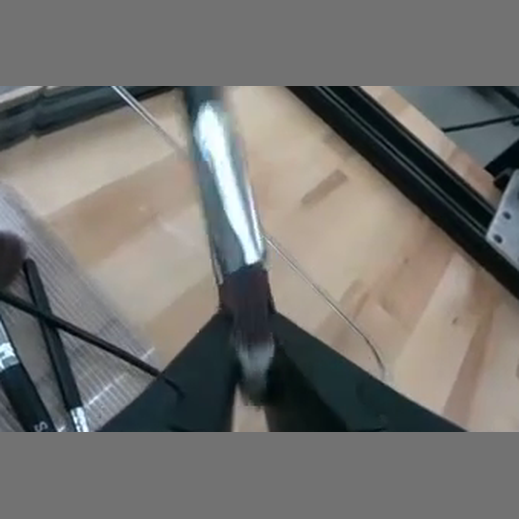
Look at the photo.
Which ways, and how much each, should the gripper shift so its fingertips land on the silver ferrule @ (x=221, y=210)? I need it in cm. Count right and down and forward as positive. (-0.6, -2.7, 0.4)
